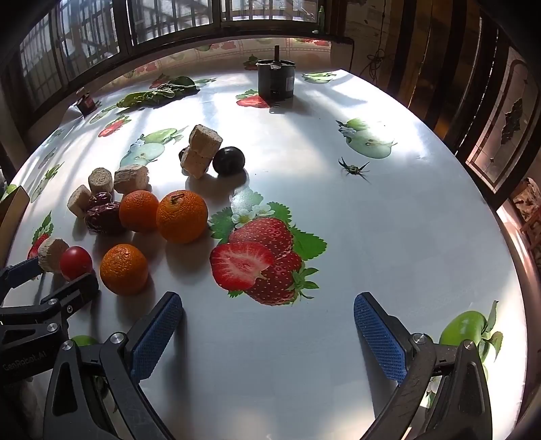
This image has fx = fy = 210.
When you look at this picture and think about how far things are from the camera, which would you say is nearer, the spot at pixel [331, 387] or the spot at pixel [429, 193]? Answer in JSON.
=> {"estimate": "spot at pixel [331, 387]"}
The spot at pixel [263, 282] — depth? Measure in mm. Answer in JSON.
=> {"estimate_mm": 118}
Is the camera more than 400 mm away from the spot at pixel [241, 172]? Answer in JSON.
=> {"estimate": false}
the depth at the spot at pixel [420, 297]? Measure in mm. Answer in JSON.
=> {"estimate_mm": 108}
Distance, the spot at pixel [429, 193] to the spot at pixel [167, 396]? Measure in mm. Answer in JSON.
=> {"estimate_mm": 251}
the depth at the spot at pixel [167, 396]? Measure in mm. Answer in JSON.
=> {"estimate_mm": 79}
